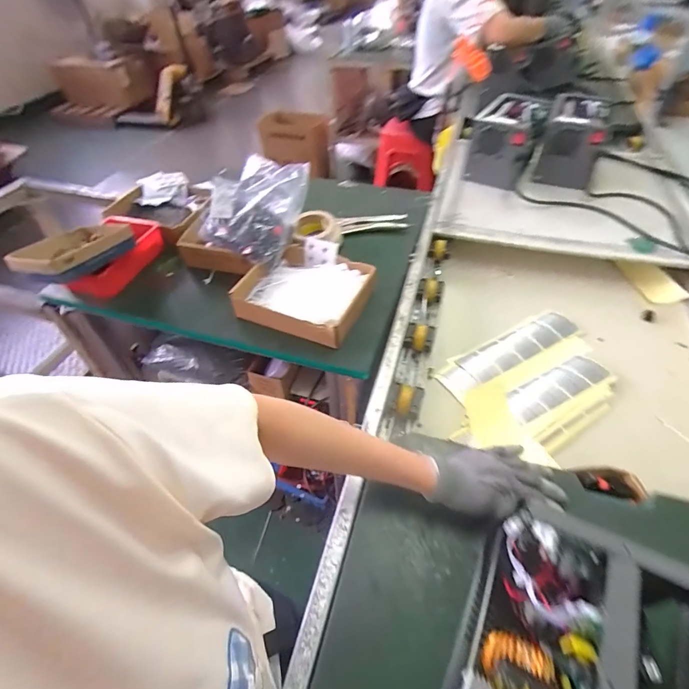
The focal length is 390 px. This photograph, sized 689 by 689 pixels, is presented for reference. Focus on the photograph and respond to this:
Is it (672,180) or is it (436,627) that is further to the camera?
(672,180)

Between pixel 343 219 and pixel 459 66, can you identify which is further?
pixel 459 66

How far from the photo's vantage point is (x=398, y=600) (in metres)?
0.406

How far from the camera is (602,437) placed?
622 millimetres

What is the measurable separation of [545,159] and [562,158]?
41 millimetres

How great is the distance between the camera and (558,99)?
1.153m

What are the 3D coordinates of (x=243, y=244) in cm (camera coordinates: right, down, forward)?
(-19.7, -19.6, 75.2)

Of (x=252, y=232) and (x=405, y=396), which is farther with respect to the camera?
(x=252, y=232)

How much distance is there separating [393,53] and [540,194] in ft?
5.951

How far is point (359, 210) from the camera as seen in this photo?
3.290 ft

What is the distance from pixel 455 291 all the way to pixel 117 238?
0.756 metres

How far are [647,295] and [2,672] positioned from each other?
1096 mm

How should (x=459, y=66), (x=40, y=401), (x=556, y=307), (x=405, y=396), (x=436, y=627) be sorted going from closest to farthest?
(x=40, y=401), (x=436, y=627), (x=405, y=396), (x=556, y=307), (x=459, y=66)

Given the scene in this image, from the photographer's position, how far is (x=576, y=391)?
26.38 inches

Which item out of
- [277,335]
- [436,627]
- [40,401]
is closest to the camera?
[40,401]

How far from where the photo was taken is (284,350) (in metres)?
0.665

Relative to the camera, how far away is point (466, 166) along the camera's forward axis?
1124 mm

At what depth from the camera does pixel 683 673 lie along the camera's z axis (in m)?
0.351

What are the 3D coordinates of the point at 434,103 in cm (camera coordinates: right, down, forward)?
(42.6, -114.4, 182.7)

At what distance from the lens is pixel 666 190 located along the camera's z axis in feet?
3.565

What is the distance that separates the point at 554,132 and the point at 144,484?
1.229 meters

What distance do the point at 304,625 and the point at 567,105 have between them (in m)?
1.433

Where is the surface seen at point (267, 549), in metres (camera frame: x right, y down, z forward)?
(-0.240, 0.636, 1.196)
